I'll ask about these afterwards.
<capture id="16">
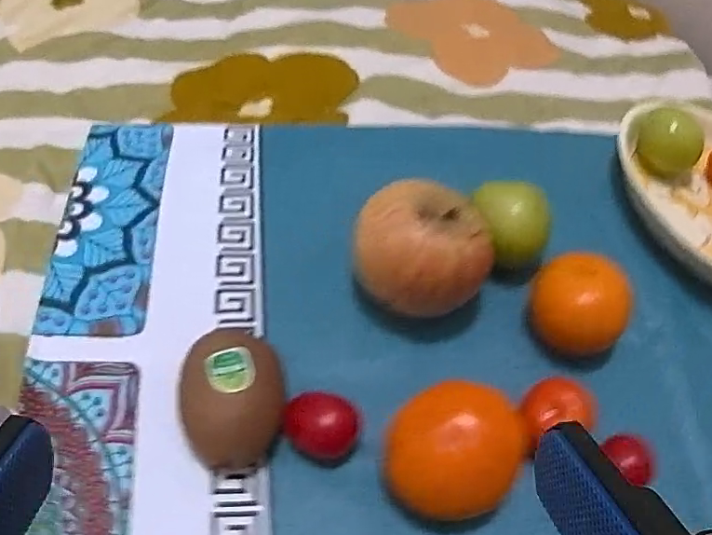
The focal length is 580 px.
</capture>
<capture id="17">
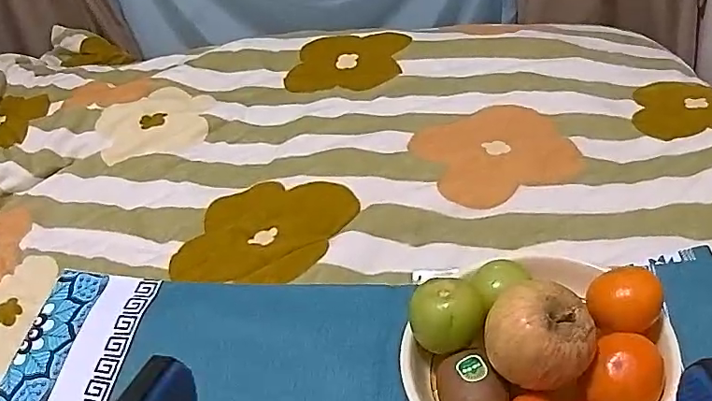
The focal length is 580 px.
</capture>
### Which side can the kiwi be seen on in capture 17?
Right

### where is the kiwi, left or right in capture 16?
Left

